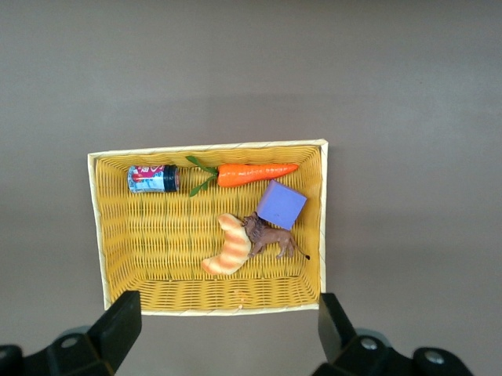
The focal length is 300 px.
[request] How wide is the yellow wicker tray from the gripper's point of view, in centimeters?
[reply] around 38.3 cm
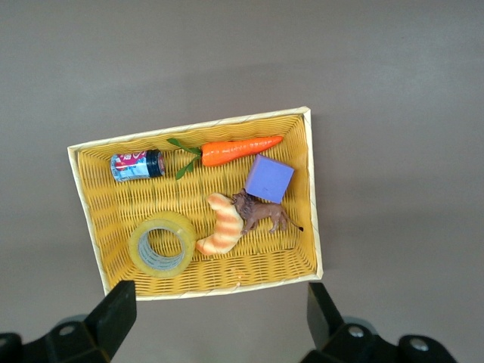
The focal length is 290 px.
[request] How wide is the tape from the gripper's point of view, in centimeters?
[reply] around 12.0 cm
